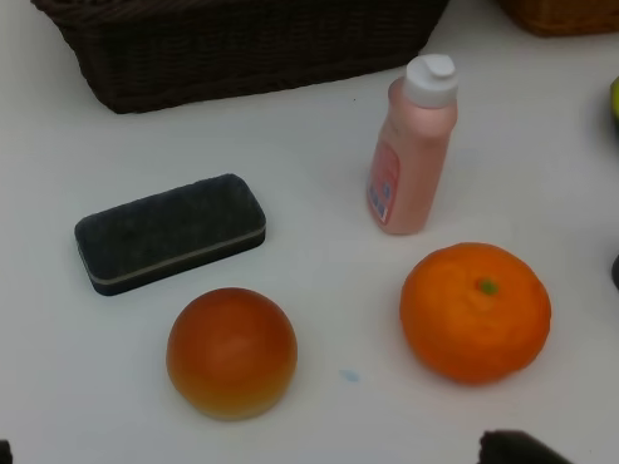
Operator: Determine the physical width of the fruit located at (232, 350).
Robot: Edge to edge, the fruit located at (232, 350) spans 0.060 m.
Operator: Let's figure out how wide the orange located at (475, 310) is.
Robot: The orange located at (475, 310) is roughly 0.068 m across.
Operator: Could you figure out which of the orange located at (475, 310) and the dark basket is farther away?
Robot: Given the orange located at (475, 310) and the dark basket, the farther one from the lens is the dark basket.
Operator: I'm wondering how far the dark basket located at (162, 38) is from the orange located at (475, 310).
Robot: The estimated distance from the dark basket located at (162, 38) to the orange located at (475, 310) is 0.238 m.
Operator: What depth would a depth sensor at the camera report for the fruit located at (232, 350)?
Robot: Judging by eye, the fruit located at (232, 350) is 0.338 m from the camera.
